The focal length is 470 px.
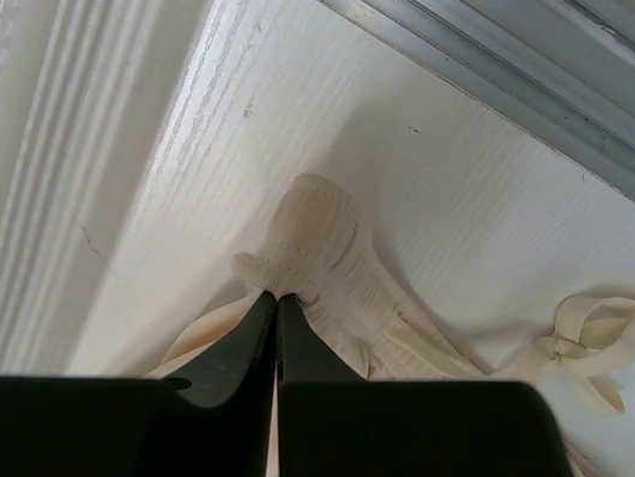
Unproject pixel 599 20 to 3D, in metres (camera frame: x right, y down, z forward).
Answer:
(0.115, -0.089, 0.195)

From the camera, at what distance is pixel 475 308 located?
0.766ft

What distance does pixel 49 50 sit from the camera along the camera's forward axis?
0.597 feet

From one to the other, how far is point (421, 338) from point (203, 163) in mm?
132

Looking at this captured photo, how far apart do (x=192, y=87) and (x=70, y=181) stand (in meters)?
0.072

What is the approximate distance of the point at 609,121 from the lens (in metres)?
0.209

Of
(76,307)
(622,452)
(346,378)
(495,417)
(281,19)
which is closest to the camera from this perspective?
(495,417)

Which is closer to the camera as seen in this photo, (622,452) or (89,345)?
(89,345)

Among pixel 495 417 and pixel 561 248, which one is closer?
pixel 495 417

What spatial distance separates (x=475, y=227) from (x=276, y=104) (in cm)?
10.4

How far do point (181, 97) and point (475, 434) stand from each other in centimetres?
18.7

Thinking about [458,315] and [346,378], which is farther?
[458,315]

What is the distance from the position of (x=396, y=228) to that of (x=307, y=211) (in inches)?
1.96

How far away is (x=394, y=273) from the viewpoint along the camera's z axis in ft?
0.737

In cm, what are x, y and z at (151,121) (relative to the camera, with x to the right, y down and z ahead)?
(-7.0, -5.0, 19.5)

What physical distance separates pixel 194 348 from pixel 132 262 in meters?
0.054

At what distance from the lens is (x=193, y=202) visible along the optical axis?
0.690 ft

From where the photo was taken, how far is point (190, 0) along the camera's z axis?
0.576 ft

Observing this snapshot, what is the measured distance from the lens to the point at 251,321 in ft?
0.371

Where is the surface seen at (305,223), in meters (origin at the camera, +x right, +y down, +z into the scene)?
(-0.005, -0.006, 0.184)

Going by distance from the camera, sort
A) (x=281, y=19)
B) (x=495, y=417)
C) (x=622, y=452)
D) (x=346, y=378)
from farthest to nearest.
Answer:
(x=622, y=452)
(x=281, y=19)
(x=346, y=378)
(x=495, y=417)

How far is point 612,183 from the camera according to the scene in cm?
20.9

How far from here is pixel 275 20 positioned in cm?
17.9
